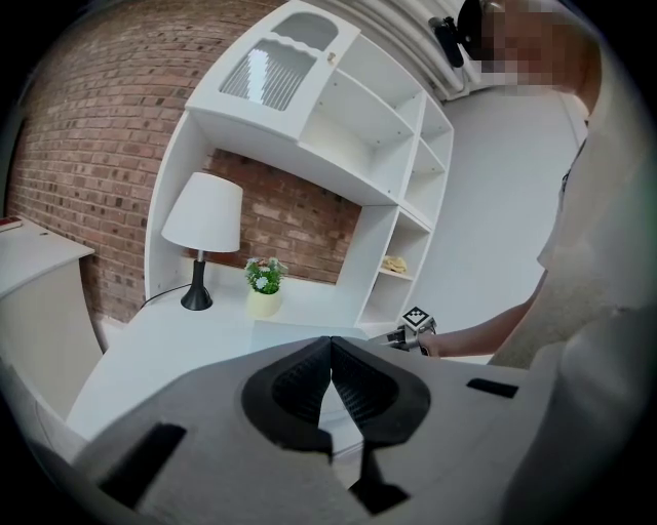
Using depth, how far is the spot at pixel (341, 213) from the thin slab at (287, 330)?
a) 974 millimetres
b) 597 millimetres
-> b)
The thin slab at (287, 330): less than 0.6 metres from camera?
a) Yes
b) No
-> a)
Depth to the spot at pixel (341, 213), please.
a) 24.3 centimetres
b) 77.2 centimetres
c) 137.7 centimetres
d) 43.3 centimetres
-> b)
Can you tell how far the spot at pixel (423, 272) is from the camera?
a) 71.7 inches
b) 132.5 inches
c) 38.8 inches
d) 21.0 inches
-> c)
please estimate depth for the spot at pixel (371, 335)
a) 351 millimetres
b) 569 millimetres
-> b)
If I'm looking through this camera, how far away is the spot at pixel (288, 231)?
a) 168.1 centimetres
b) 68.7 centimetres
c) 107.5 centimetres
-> b)
